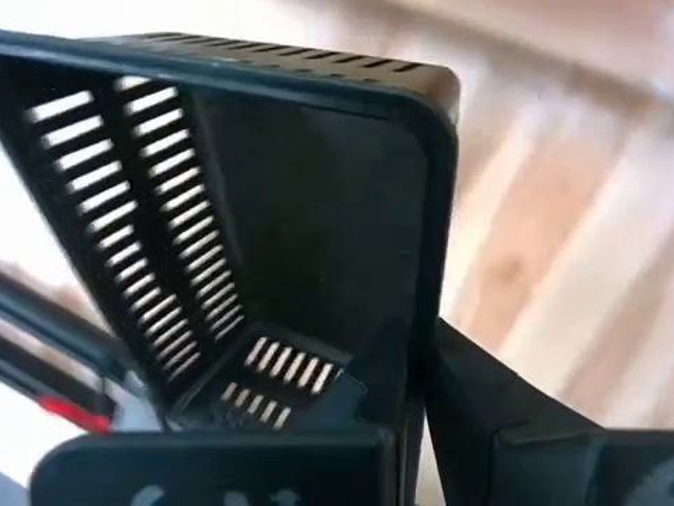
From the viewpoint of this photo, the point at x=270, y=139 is 14.9 cm away.
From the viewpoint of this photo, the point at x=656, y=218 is 23.5 cm away.
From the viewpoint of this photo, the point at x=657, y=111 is 22.3 cm away.
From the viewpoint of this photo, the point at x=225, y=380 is 19.0 cm away.
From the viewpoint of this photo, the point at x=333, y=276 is 17.0 cm away.
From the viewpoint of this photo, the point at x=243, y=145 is 15.4 cm away.
